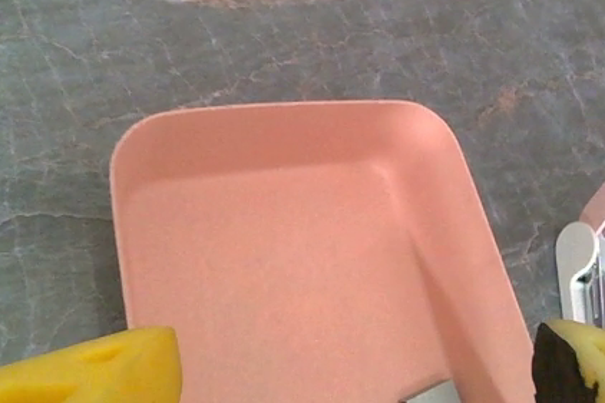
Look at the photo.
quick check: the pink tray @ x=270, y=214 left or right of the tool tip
Left

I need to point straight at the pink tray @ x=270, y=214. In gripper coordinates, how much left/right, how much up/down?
Left 3.4 cm, then down 5.2 cm

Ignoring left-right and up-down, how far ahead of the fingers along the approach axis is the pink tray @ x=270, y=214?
12.1 cm

